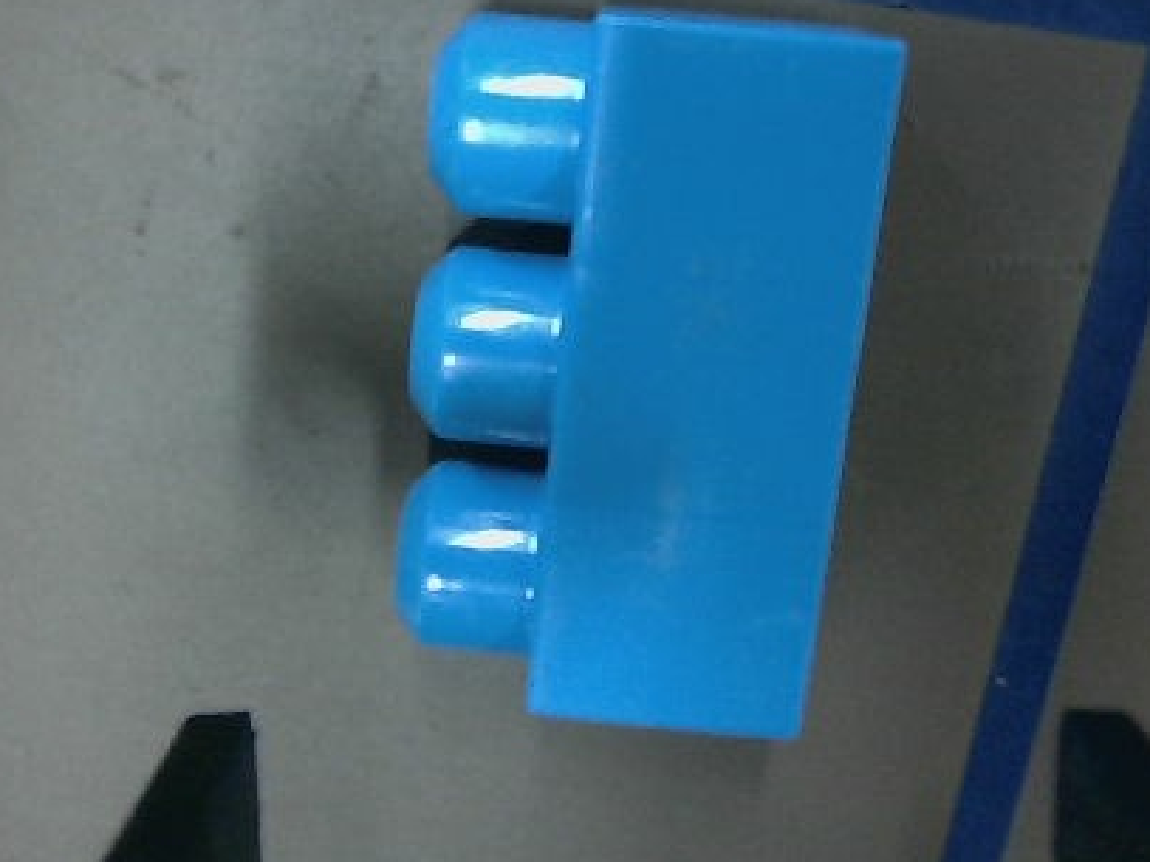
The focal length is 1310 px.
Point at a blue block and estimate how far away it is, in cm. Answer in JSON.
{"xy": [710, 151], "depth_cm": 16.2}
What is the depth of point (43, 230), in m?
0.20
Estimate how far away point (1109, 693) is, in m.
0.21
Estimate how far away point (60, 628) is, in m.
0.21
